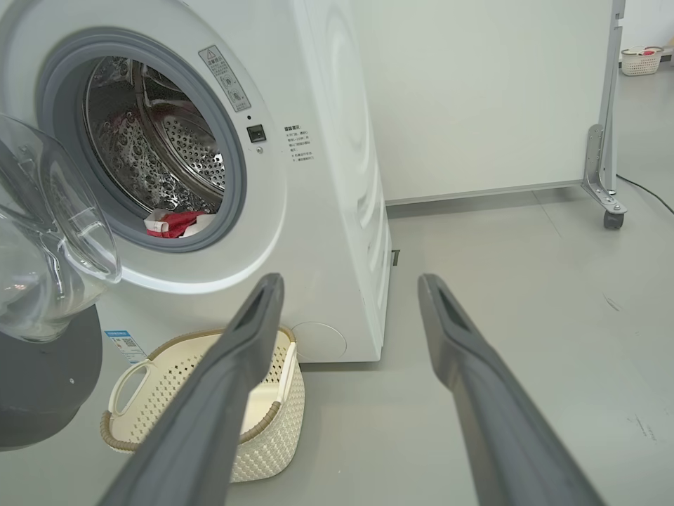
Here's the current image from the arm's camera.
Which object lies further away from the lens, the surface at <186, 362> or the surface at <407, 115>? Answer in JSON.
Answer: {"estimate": "surface at <407, 115>"}
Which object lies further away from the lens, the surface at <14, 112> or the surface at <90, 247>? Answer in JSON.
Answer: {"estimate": "surface at <14, 112>"}
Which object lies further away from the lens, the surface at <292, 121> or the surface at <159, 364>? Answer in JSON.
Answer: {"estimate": "surface at <159, 364>"}
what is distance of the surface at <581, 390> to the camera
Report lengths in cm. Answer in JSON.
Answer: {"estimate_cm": 47.3}
